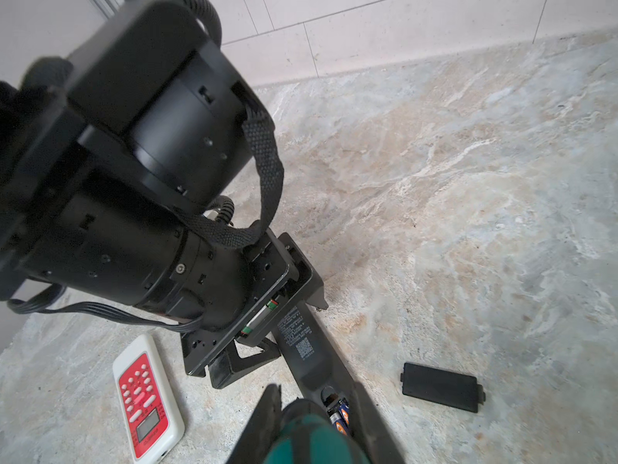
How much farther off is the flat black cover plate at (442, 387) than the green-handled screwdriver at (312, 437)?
About 139 millimetres
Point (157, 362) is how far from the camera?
About 296 millimetres
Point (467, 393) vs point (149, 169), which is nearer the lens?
Point (149, 169)
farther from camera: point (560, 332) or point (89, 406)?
Point (89, 406)
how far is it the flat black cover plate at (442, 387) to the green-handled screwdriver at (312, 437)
About 188 millimetres
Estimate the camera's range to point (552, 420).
About 173 millimetres
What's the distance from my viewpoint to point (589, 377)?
About 179 millimetres
